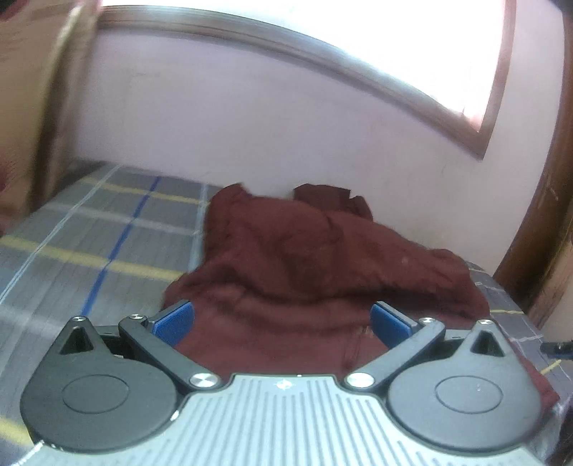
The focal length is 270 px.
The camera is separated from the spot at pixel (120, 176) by 466 mm.
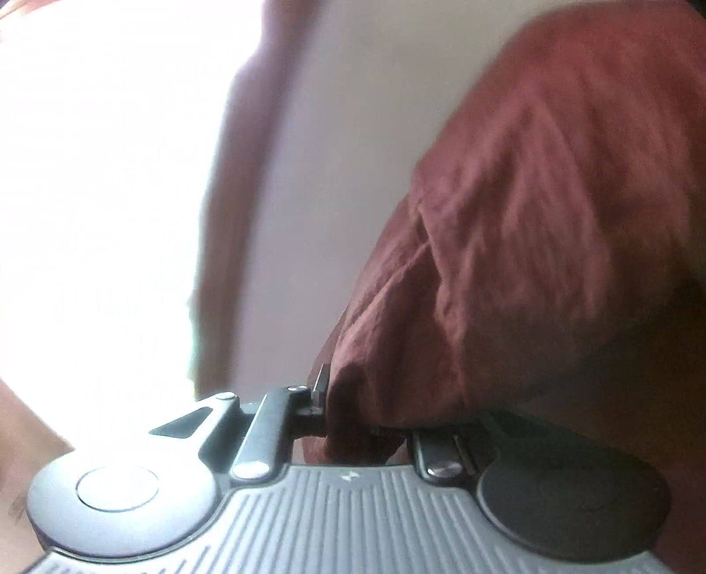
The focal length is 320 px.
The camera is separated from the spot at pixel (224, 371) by 506 mm.
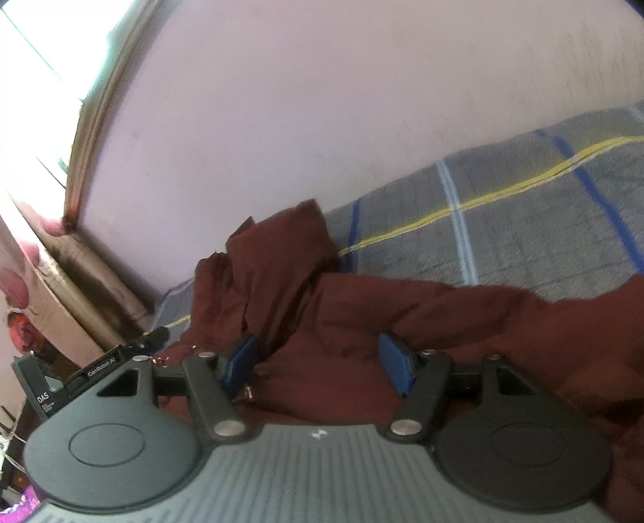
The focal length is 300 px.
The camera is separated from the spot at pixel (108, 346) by 651 mm.
